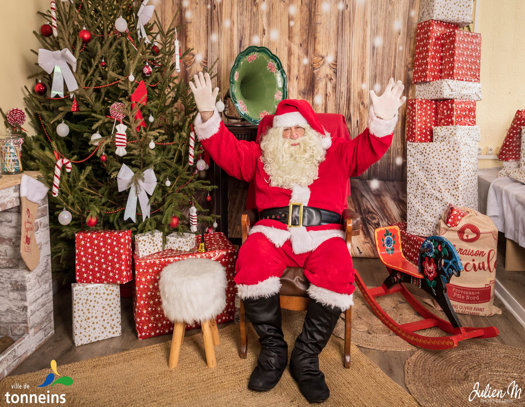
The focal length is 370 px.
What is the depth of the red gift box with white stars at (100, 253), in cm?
188.8
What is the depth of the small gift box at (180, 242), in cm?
205.5
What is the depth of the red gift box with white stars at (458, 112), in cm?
260.9
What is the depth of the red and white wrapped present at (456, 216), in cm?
230.9
